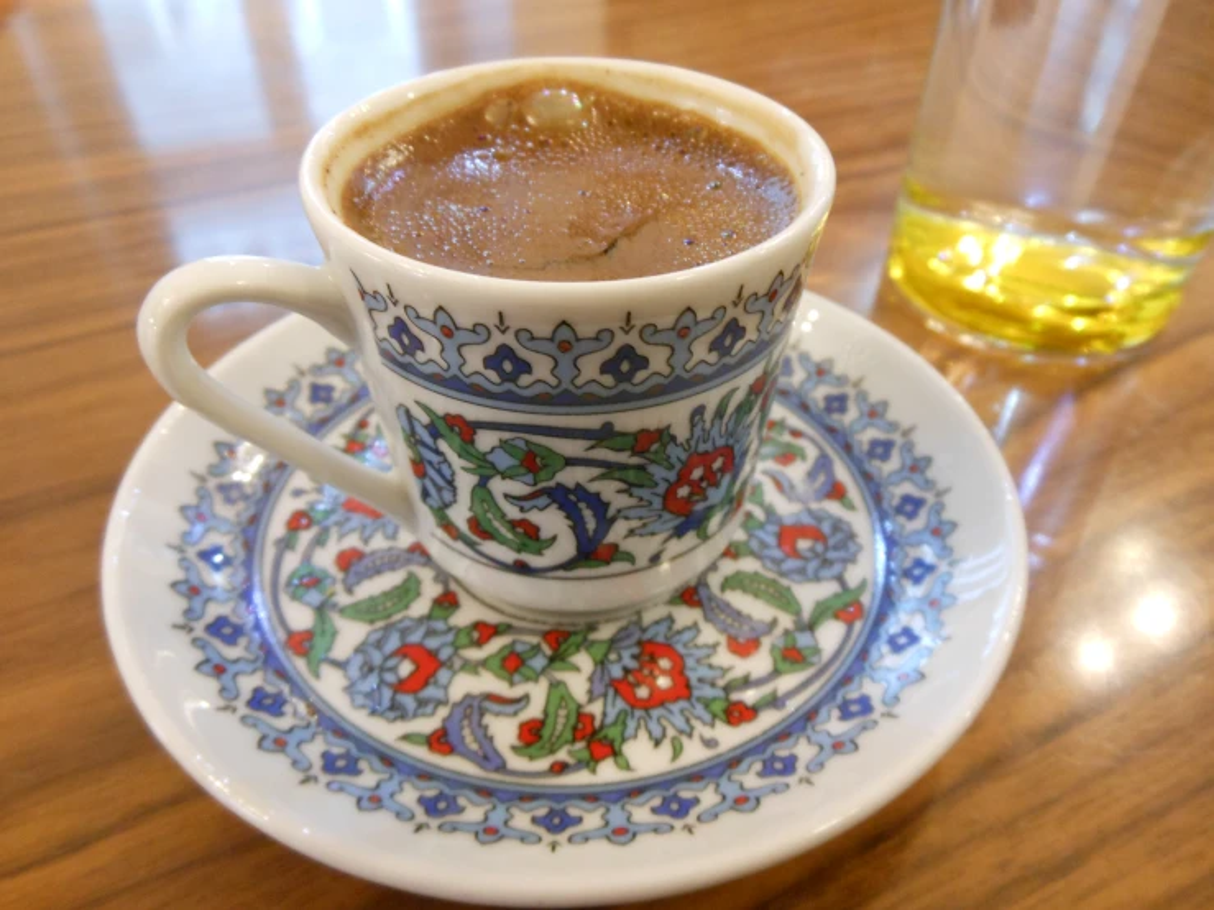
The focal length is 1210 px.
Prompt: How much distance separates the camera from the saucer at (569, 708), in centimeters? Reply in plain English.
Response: The distance from the camera to the saucer at (569, 708) is 14.6 centimeters.

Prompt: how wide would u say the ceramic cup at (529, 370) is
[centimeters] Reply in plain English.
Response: The ceramic cup at (529, 370) is approximately 7.2 centimeters in width.

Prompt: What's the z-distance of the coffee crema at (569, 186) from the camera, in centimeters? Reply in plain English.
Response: The distance between the lens and the coffee crema at (569, 186) is 15.9 centimeters.

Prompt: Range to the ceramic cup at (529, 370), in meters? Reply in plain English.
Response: In this image, the depth of the ceramic cup at (529, 370) is roughly 0.128 meters.

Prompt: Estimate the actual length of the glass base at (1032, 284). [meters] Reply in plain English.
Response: End to end, the glass base at (1032, 284) spans about 0.047 meters.

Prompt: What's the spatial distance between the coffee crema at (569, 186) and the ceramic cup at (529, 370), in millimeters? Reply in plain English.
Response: A straight line from the coffee crema at (569, 186) to the ceramic cup at (529, 370) would be 41 millimeters long.

